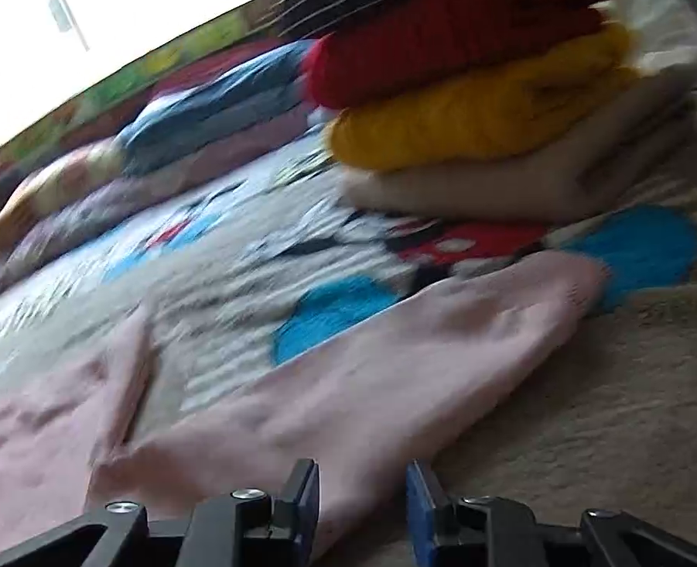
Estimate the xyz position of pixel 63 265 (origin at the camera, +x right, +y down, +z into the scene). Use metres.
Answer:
(-0.621, -0.050, 1.154)

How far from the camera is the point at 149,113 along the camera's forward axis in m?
1.368

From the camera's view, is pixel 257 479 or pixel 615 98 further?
pixel 615 98

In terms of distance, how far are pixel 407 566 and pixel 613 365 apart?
0.087m

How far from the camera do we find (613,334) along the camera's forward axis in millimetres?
175

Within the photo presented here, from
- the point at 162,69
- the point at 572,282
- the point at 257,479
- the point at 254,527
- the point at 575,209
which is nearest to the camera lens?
the point at 254,527

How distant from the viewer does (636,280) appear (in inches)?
7.78

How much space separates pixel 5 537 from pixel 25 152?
1.798 meters

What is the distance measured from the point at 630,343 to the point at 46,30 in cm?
207.7

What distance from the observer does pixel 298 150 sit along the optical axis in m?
0.988

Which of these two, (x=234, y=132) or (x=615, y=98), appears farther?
(x=234, y=132)

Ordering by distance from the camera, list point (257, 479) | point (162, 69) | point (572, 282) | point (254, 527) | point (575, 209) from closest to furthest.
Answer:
point (254, 527)
point (257, 479)
point (572, 282)
point (575, 209)
point (162, 69)

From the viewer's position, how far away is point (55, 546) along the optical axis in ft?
0.231

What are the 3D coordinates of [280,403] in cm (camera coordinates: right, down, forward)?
(-2.3, 4.0, 18.7)

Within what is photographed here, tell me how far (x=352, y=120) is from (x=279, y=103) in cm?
96.0

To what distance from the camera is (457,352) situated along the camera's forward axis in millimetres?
185

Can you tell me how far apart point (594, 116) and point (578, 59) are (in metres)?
0.040

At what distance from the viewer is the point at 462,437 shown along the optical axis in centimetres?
16.2

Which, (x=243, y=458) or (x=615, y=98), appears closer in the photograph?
(x=243, y=458)

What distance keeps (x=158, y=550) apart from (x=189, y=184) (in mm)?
1238

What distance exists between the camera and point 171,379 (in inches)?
11.98

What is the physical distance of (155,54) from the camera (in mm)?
1614

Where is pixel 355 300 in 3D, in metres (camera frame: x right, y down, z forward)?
(0.003, 0.008, 0.292)
